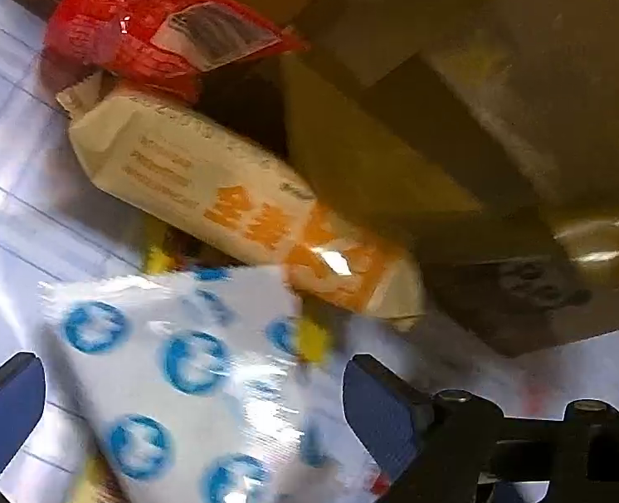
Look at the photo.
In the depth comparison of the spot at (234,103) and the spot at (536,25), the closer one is the spot at (536,25).
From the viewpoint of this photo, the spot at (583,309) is 23.9 cm away.
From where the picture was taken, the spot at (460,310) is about 26.7 cm away.
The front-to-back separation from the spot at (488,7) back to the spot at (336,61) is 2.8 cm.
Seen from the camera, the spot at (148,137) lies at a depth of 16.4 cm.
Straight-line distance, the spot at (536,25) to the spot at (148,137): 10.8 cm.
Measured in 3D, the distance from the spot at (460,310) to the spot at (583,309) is 5.6 cm.
